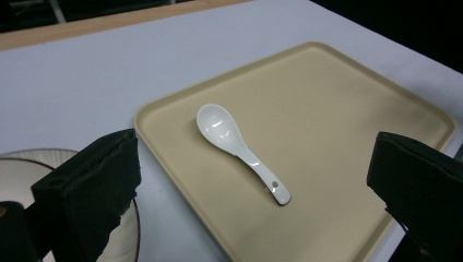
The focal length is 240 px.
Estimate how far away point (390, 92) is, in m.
0.384
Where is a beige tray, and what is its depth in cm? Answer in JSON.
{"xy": [310, 105], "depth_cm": 33.8}
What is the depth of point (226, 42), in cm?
43.0
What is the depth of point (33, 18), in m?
1.436
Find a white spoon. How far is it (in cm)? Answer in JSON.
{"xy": [217, 126], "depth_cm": 26.9}
